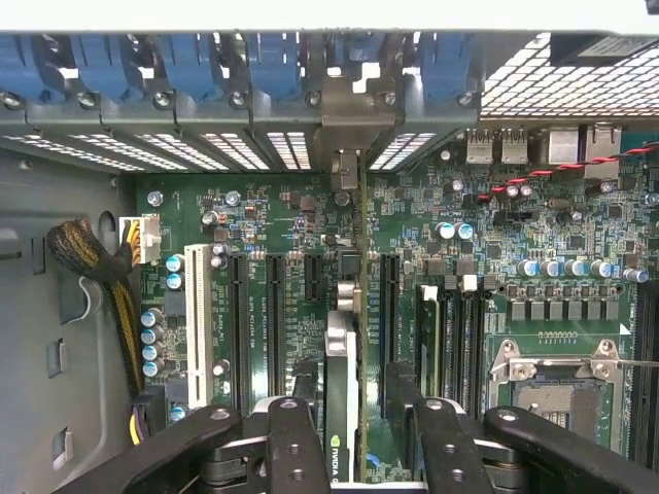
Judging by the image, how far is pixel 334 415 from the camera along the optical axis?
0.480ft

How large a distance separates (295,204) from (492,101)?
0.107 m

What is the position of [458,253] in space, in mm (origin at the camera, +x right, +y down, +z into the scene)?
(71, 1, 221)

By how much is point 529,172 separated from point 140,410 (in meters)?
0.234

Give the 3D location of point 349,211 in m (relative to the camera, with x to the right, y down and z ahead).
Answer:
(0.011, -0.022, 0.219)

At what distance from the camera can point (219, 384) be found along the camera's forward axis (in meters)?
0.223

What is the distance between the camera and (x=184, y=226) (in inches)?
8.60

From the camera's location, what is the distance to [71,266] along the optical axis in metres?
0.151

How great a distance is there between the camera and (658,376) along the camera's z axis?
227 mm

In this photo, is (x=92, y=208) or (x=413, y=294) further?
(x=413, y=294)

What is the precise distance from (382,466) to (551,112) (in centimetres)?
20.2

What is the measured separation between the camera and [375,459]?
0.748ft

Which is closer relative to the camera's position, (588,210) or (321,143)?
(321,143)

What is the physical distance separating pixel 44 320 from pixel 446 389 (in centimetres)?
19.5

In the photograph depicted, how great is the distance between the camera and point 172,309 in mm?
217

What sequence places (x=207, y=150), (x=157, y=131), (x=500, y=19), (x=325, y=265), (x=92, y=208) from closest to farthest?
(x=500, y=19)
(x=157, y=131)
(x=207, y=150)
(x=92, y=208)
(x=325, y=265)

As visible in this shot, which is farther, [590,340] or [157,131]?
[590,340]

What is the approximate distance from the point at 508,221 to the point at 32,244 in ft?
0.708

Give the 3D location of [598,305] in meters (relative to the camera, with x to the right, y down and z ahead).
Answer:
(0.147, 0.029, 0.219)

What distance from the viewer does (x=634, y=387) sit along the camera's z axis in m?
0.227

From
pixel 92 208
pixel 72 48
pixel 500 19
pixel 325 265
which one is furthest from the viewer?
pixel 325 265

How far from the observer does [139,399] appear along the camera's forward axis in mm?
207

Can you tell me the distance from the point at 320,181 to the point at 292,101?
0.109 metres
